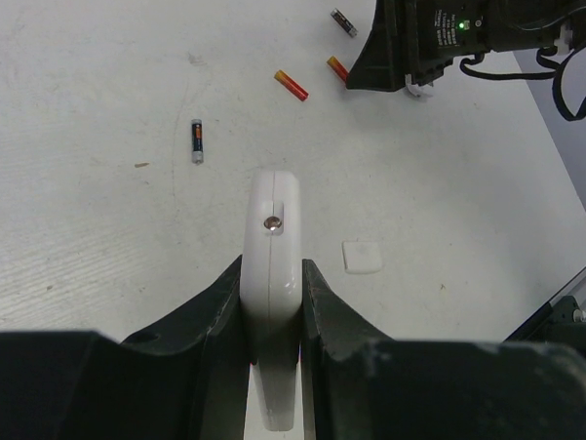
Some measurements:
**Question:** Tell me which of the surface at (250, 83) and the surface at (506, 44) is more distant from the lens.
**Answer:** the surface at (250, 83)

**Question:** Tell me which of the surface at (407, 100) and the surface at (266, 68) is more distant from the lens.
**Answer:** the surface at (407, 100)

**Question:** If I'm looking through this camera, how far away is the surface at (420, 259)?
**Answer:** 47.3 cm

**Question:** Estimate how far from the lens the surface at (447, 255) is.
**Answer:** 49.7 cm

**Question:** The surface at (316, 44) is how far from the camera?
**Answer:** 47.5 cm

